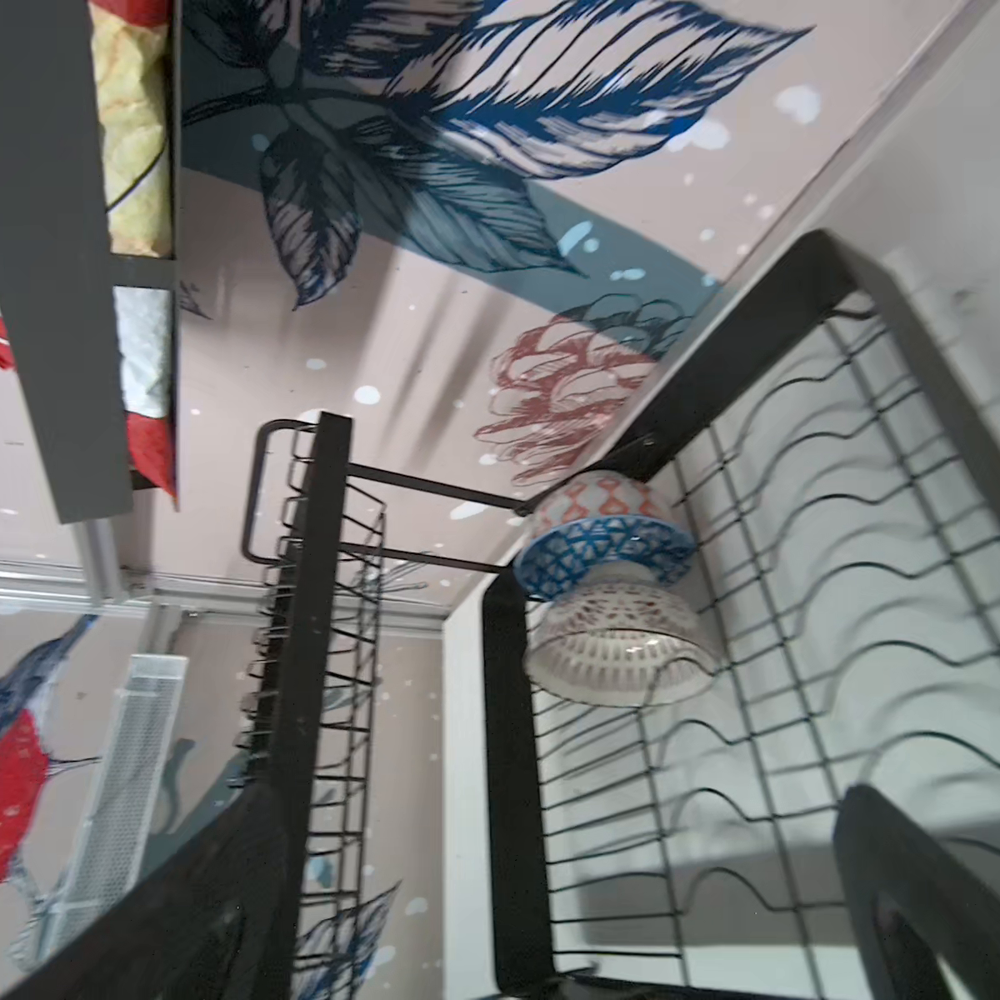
Input: Which side of the image, left or right, is nearer to the dish rack near x=927, y=803?
Output: right
Input: Which way should a virtual pan shift the view, left or right, so that the dish rack near x=927, y=803 drifts toward the centre?
Output: right
